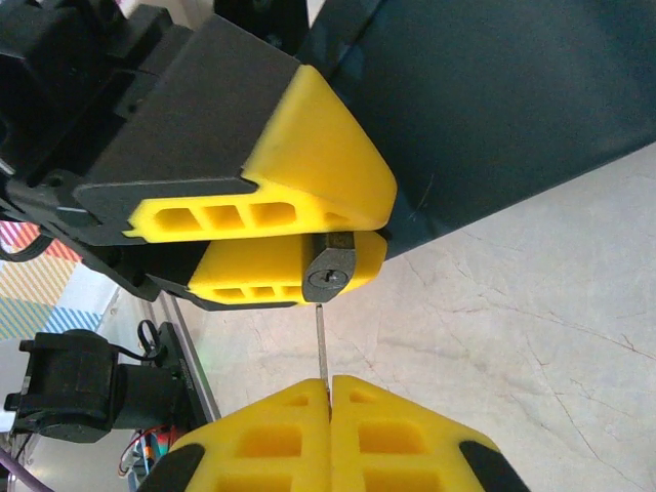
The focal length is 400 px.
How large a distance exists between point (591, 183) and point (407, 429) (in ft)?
0.67

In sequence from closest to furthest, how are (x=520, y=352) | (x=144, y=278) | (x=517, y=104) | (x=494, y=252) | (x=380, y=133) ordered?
1. (x=517, y=104)
2. (x=380, y=133)
3. (x=144, y=278)
4. (x=520, y=352)
5. (x=494, y=252)

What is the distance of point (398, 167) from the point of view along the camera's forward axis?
0.12m

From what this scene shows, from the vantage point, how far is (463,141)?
0.10 metres

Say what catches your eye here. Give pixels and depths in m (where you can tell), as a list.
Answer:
- table (511, 338): 0.217 m
- key (320, 343)
- padlock (330, 264): 0.112 m

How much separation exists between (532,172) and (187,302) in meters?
0.46

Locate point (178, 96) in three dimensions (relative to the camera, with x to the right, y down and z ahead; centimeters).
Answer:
(-3.4, -3.6, 9.5)

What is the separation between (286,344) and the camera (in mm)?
344

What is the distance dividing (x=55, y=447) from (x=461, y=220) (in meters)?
0.80

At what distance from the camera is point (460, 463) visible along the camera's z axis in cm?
5.7

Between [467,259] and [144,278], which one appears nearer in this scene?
[144,278]

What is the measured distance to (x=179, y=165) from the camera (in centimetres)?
8.7

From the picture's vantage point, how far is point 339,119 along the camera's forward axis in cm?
10.2

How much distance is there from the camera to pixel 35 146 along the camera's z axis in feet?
0.33

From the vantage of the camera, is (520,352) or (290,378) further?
(290,378)

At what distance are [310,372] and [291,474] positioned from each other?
0.872ft

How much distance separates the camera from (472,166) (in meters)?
0.10

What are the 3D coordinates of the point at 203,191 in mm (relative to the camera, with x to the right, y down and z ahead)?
(-26, -12, 89)
